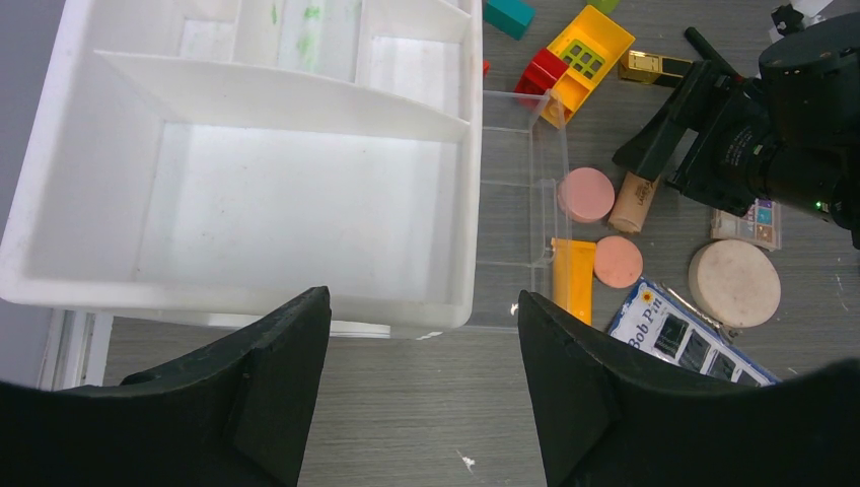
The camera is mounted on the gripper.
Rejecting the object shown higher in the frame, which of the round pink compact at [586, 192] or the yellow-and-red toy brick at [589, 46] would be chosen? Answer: the round pink compact
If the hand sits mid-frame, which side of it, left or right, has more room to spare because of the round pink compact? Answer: left
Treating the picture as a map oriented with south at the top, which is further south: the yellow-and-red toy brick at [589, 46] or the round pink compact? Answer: the yellow-and-red toy brick
